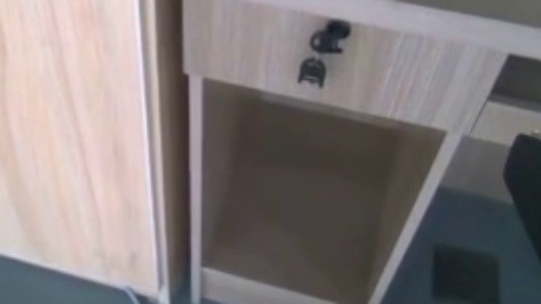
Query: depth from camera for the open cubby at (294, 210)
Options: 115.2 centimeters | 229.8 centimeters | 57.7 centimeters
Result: 115.2 centimeters
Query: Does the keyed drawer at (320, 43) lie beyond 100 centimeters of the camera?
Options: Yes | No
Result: No
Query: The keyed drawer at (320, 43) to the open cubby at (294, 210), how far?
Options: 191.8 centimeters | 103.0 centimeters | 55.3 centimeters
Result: 55.3 centimeters
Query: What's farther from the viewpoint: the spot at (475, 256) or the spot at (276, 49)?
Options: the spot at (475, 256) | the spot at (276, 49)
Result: the spot at (475, 256)
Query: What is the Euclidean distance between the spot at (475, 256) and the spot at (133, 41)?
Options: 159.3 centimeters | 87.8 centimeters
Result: 87.8 centimeters
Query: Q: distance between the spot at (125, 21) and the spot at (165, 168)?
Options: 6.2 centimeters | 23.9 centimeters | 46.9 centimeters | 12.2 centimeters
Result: 23.9 centimeters
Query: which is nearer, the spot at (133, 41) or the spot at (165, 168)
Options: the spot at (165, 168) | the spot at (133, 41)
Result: the spot at (133, 41)
